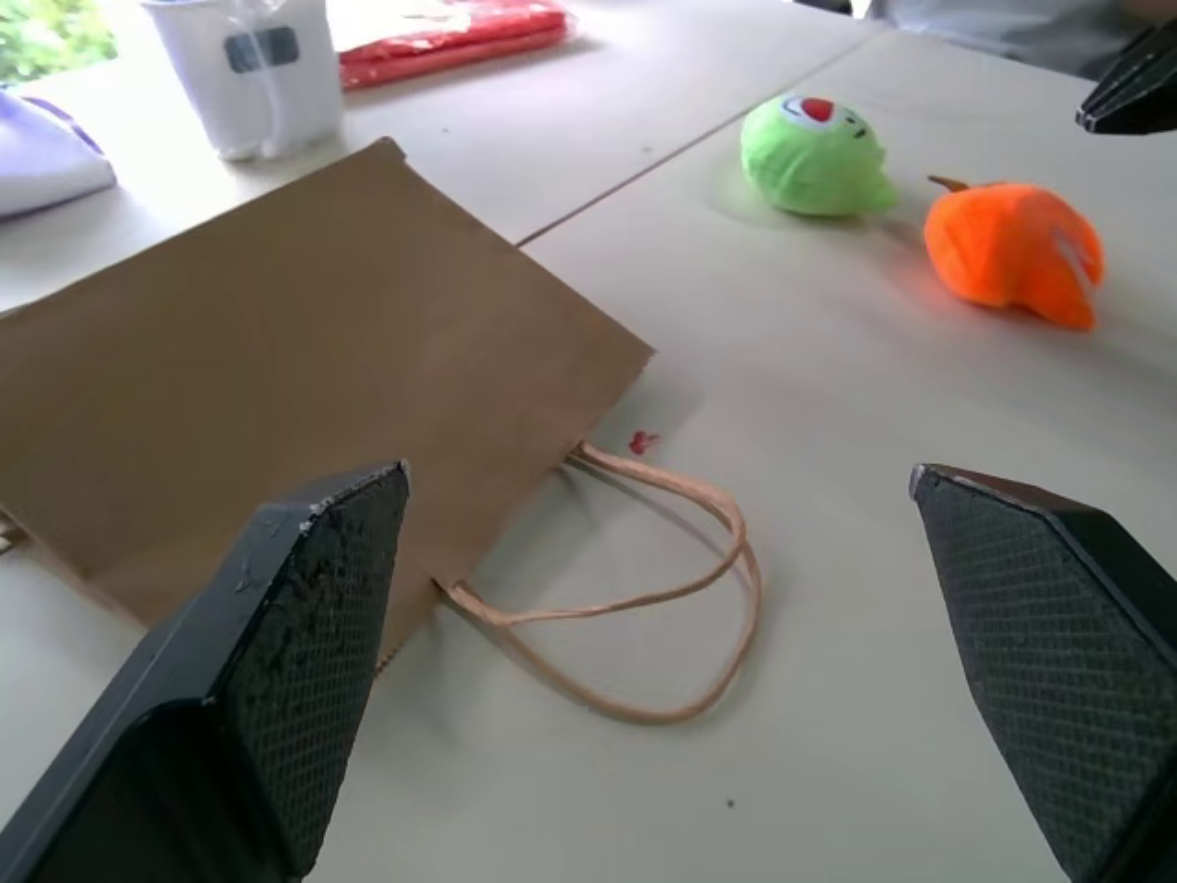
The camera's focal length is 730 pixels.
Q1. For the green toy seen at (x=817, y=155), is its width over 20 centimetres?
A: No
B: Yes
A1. A

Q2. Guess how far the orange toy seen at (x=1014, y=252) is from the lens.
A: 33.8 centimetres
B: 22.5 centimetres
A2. A

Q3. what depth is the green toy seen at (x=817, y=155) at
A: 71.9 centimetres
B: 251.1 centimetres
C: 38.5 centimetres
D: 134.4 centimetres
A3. C

